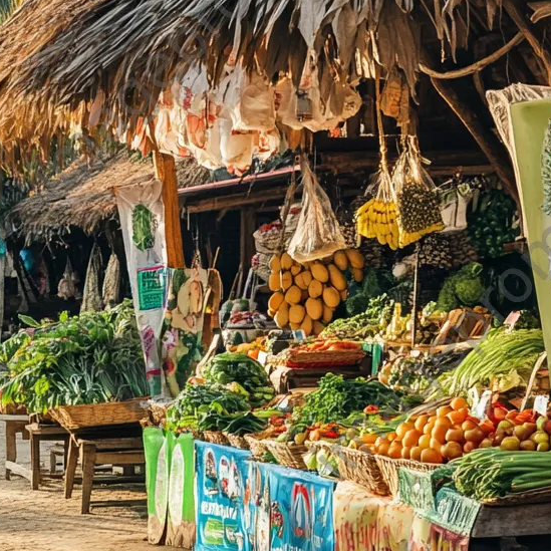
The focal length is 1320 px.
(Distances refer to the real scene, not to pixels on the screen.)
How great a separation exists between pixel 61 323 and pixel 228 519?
3661mm

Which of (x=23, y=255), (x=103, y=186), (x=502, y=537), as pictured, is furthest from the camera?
(x=23, y=255)

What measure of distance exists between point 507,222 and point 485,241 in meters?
0.22

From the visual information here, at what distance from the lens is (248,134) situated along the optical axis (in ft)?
25.8

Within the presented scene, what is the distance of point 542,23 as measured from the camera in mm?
7373

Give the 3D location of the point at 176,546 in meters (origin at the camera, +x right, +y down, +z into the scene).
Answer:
(-0.61, 1.67, 8.06)

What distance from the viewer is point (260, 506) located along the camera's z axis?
6.53 m

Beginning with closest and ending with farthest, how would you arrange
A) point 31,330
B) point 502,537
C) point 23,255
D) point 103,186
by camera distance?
point 502,537
point 31,330
point 103,186
point 23,255

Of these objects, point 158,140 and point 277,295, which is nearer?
point 158,140

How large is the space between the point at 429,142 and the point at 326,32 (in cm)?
407

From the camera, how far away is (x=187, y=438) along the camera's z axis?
7632 mm

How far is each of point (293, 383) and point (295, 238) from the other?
1.06 metres

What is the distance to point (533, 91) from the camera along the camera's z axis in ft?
16.2

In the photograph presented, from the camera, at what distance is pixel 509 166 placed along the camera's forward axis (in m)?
8.13

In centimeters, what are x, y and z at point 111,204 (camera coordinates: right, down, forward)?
(-207, -90, 1666)

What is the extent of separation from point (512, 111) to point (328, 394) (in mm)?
2598

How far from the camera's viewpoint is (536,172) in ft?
14.9

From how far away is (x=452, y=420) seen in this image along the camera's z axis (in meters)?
5.29

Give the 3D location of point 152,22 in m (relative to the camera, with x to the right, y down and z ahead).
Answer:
(-0.63, -1.30, 6.78)

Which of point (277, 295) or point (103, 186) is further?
point (103, 186)

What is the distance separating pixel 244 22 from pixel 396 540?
7.43ft

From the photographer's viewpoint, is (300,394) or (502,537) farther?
(300,394)

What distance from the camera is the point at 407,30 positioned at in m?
5.26
